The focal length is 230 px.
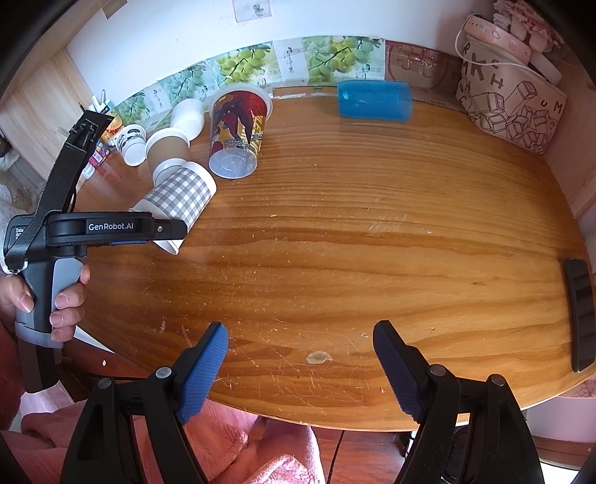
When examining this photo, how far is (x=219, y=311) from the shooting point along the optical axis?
195 millimetres

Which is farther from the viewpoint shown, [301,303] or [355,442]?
[355,442]

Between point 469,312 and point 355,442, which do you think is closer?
point 469,312

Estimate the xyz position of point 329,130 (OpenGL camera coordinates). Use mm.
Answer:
(38, 181, -276)

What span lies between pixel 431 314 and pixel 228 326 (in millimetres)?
173

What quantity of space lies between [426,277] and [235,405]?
0.195m

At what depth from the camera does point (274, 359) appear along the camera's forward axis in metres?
0.171

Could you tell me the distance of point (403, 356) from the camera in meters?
0.080

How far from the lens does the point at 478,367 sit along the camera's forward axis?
0.139 meters

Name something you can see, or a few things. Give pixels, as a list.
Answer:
- black phone (581,312)

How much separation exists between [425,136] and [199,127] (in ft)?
1.152

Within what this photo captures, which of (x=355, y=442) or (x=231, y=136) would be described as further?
(x=355, y=442)

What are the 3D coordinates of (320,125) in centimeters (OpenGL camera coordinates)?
(2.7, 19.5, -28.4)

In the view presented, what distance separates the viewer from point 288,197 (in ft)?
0.770

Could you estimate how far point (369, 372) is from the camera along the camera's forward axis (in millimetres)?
157

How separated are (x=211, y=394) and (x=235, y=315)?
0.249 feet

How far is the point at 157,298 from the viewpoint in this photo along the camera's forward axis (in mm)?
210

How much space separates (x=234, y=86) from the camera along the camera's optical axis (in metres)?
0.222
